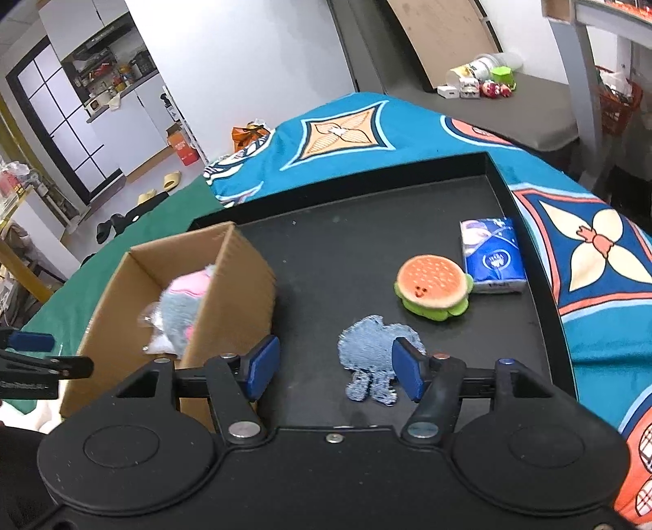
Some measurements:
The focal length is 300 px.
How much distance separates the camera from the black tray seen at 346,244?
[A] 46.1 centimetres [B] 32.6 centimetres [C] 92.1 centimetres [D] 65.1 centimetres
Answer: B
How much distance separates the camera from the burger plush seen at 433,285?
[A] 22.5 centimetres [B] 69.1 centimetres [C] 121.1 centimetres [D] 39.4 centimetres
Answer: A
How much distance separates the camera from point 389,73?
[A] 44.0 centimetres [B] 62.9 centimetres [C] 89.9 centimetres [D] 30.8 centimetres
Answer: B
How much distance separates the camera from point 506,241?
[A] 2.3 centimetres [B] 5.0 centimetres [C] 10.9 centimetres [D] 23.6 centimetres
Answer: D
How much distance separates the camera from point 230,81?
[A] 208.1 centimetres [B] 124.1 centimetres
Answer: B
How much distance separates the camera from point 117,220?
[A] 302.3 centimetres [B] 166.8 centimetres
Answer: B
